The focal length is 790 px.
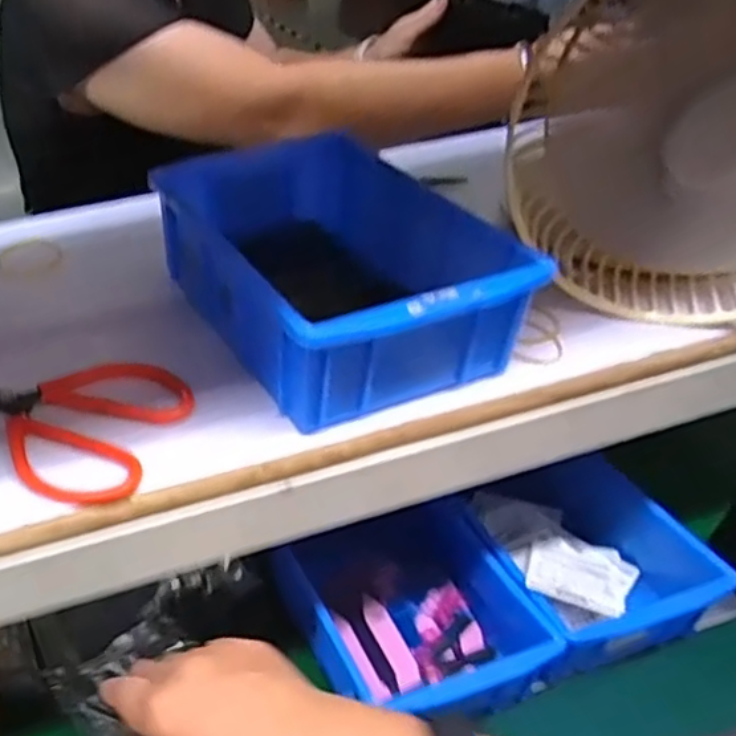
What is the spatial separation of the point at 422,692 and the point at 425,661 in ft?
0.079

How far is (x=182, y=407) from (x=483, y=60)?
45.8 cm

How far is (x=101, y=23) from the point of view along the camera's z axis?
82.2cm

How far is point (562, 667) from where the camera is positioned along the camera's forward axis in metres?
0.535

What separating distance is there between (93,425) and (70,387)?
0.077 feet

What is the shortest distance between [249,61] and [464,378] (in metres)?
0.511

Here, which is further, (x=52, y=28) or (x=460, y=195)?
(x=52, y=28)

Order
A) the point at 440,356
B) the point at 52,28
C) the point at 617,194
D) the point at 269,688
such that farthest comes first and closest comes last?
1. the point at 52,28
2. the point at 617,194
3. the point at 440,356
4. the point at 269,688

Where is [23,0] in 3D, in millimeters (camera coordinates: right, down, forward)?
(-359, -375, 810)

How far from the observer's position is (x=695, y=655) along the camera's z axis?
593 mm

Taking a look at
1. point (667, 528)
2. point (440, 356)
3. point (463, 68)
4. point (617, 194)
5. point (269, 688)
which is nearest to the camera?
point (269, 688)

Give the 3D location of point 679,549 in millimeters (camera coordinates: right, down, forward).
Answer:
(207, 131, 599)

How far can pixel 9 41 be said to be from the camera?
0.844 meters

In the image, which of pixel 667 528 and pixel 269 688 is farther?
pixel 667 528

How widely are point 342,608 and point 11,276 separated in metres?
0.315

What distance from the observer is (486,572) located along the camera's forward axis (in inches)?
21.84

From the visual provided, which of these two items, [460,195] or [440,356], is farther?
[460,195]

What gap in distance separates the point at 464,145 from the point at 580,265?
14.2 centimetres

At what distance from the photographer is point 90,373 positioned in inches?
15.30

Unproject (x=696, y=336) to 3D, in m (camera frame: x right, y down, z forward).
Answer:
(0.173, -0.013, 0.495)

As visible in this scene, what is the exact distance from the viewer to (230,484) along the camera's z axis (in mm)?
356

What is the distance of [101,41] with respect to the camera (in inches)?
32.80

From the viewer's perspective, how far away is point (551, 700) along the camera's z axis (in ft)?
1.914
